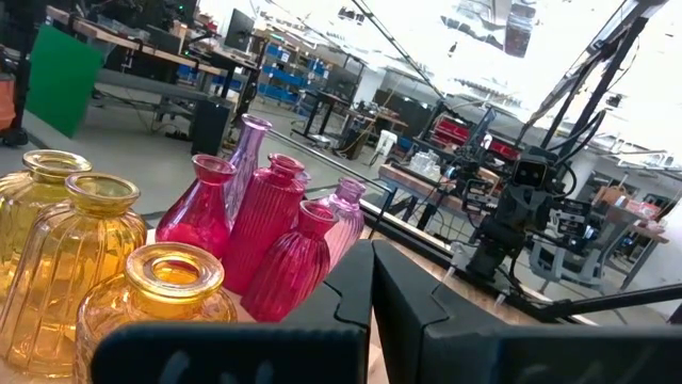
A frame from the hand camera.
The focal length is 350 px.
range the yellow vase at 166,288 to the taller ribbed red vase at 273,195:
16 cm
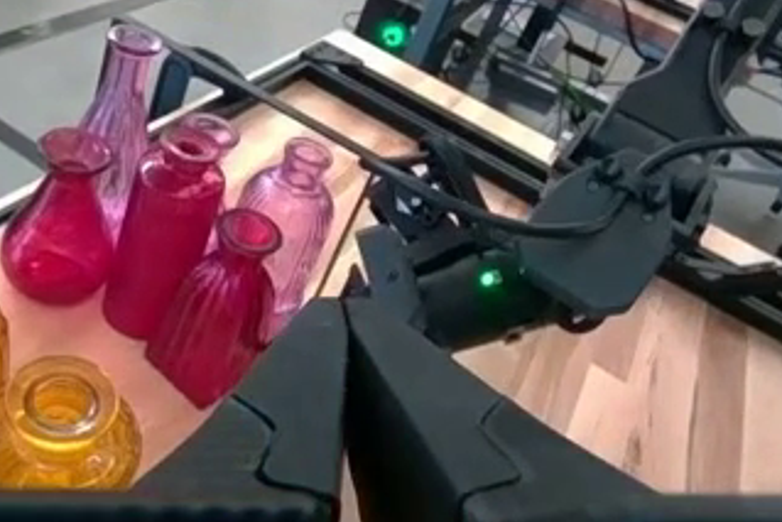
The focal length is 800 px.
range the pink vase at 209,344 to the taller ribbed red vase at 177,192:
9 cm
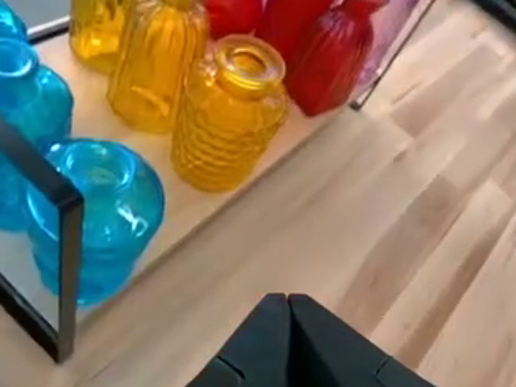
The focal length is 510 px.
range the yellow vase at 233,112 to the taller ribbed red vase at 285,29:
16 cm
